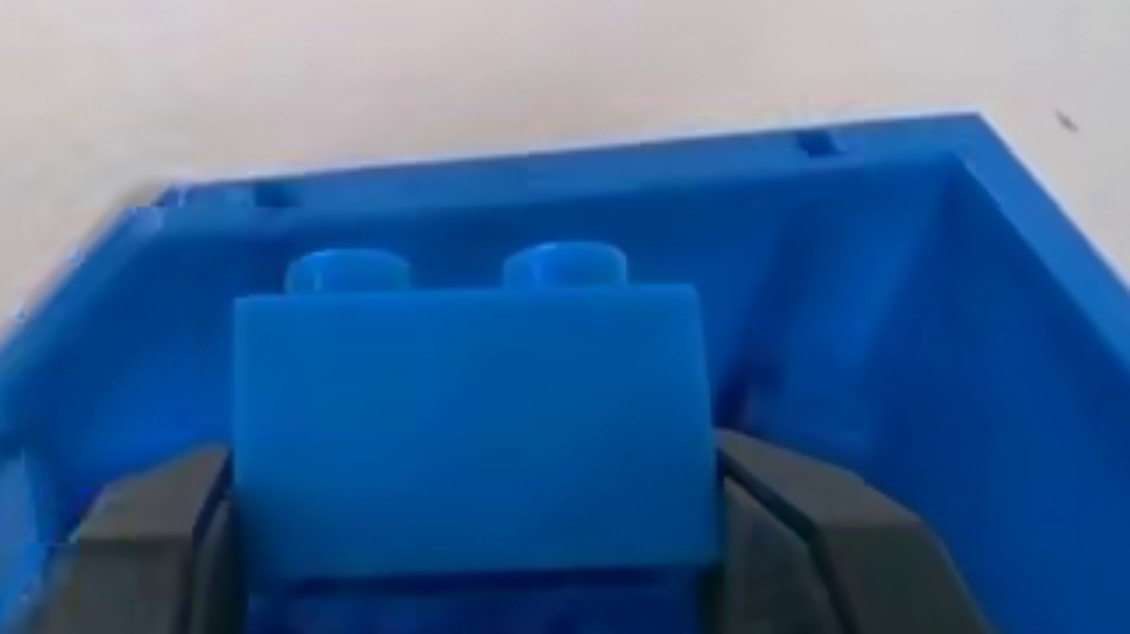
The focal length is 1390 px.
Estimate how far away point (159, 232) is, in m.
0.19
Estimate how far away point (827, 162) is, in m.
0.22
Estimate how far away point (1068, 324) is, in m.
0.20
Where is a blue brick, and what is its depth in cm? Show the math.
Pixel: (470, 429)
Edge pixels: (232, 436), (707, 420)
Apparent span = √((707 - 232)² + (436 - 420)²) = 475 px
Actual span ≈ 3.2 cm
Distance = focal length · actual span / apparent span = 1390 · 3.2 / 475 = 9.4 cm
